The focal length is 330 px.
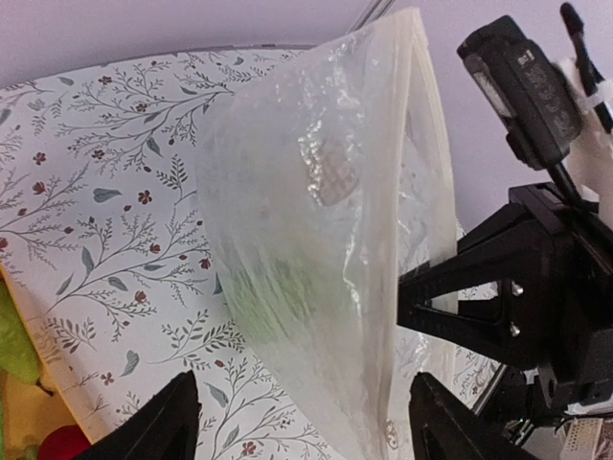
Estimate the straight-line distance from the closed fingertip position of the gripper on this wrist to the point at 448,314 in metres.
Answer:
0.080

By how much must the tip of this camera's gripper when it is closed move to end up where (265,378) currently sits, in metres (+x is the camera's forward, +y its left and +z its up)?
(0.219, 0.039, -0.106)

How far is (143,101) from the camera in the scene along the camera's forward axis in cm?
37.5

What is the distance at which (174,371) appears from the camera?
275 millimetres

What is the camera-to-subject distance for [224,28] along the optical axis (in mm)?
467

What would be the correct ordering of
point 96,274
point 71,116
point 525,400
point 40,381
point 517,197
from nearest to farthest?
1. point 517,197
2. point 40,381
3. point 96,274
4. point 71,116
5. point 525,400

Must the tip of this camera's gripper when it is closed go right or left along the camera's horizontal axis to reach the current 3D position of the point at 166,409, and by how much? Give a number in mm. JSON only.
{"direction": "left", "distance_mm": 35}

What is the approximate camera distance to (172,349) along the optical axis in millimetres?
284

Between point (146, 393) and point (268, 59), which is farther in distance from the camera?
point (268, 59)

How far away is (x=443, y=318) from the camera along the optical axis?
0.136 metres

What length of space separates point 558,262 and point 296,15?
23.53 inches

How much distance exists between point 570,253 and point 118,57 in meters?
0.551

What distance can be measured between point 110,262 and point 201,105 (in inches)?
9.58

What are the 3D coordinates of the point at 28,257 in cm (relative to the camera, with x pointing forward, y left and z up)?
(24.5, 27.5, -3.2)

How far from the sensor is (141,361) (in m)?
0.264

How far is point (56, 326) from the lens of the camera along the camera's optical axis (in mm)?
237

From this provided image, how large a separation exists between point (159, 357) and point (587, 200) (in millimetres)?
338

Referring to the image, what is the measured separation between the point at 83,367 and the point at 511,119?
352 mm

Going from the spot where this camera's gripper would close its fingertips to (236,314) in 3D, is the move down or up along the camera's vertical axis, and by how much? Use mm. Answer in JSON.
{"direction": "down", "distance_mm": 36}

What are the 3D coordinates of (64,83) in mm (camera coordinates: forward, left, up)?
(327, 319, 190)

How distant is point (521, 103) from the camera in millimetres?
85

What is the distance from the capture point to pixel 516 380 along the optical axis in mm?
475

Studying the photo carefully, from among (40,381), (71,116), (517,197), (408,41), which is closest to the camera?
(408,41)

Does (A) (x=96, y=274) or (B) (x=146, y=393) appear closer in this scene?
(B) (x=146, y=393)

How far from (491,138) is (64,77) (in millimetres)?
698

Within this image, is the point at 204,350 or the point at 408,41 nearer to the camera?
the point at 408,41

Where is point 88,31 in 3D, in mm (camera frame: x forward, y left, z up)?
(320, 290, 262)
